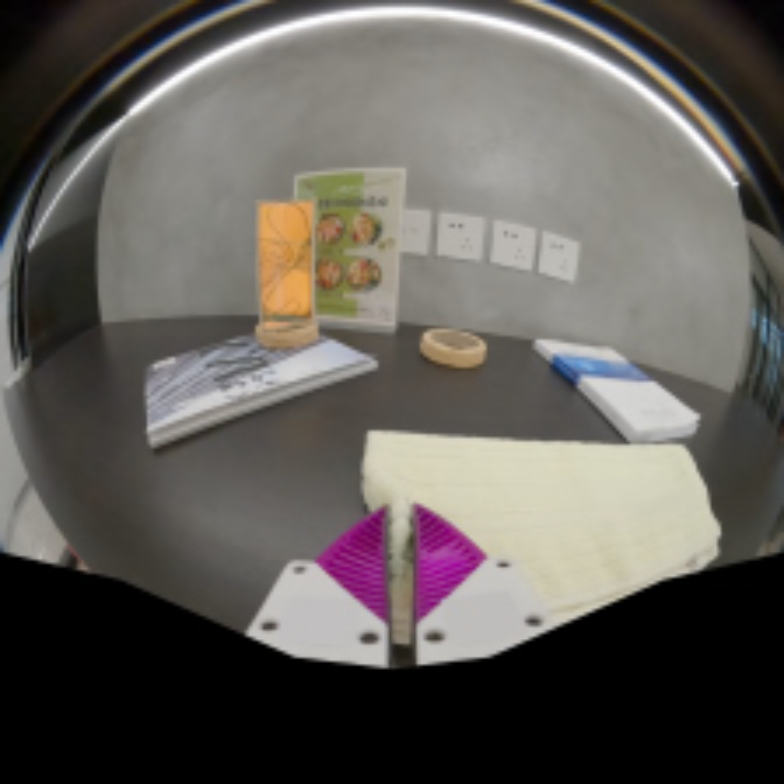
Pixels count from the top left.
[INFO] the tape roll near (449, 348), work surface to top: 3 cm
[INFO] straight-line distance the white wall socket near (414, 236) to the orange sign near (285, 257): 26 cm
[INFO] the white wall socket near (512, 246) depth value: 51 cm
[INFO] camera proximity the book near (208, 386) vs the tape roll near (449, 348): The book
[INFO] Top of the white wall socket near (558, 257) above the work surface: 22 cm
